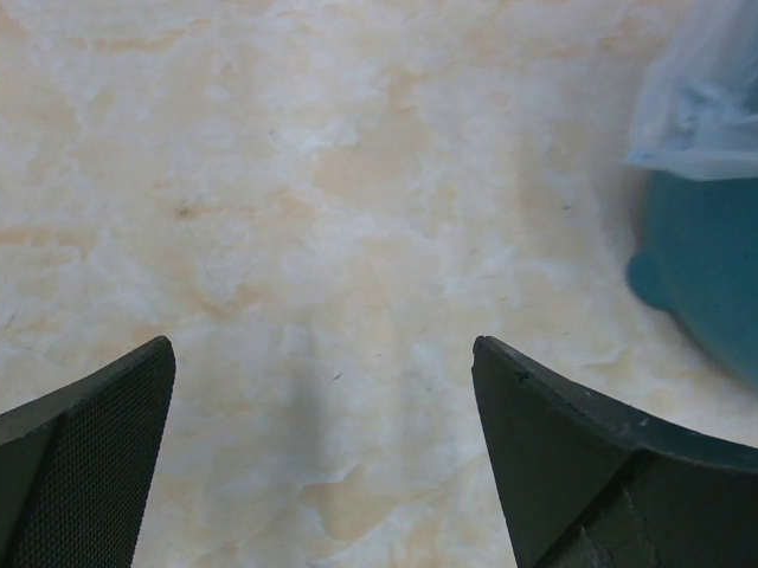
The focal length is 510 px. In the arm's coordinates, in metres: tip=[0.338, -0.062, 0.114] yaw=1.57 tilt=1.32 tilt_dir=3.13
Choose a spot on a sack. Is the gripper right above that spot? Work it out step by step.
Sack: at (718, 127)
Going straight down, the gripper lands at: (316, 419)
Gap right in the picture ≈ 0.136 m
Gap up in the picture ≈ 0.077 m
Picture right, in the arm's axes = (cos(yaw), sin(yaw)) = (cos(1.57), sin(1.57)) = (0.001, 1.000)
Picture up, in the arm's axes = (-sin(yaw), cos(yaw)) = (-1.000, 0.001)
Move = gap right · picture right + gap up · picture up = 0.136 · (0.001, 1.000) + 0.077 · (-1.000, 0.001) = (-0.077, 0.136) m
Goal = tip + move = (0.338, -0.062) + (-0.077, 0.136) = (0.261, 0.074) m
Length of the move = √((-0.077)² + 0.136²) = 0.156 m
Lined up (within 0.02 m)? 0.156 ≥ 0.02, so no
